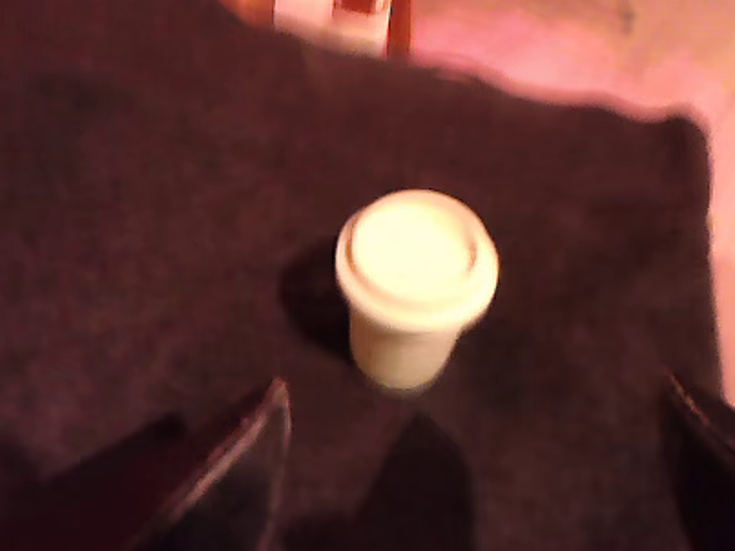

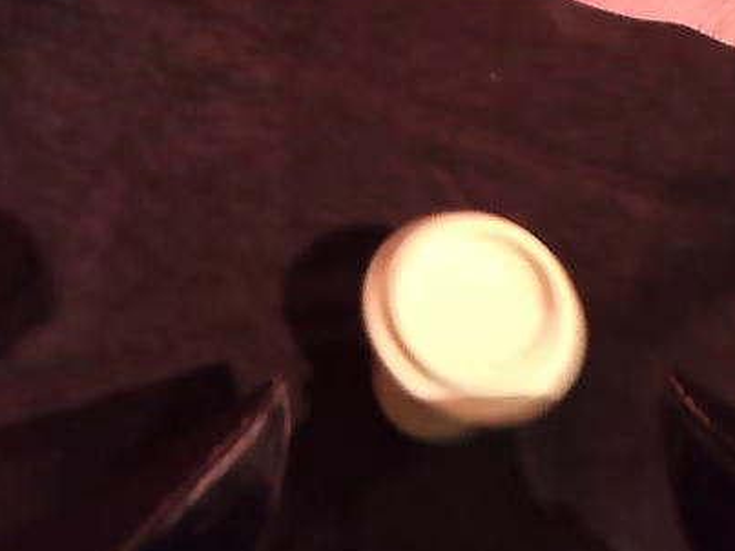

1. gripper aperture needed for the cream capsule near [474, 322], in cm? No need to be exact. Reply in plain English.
About 4 cm across.
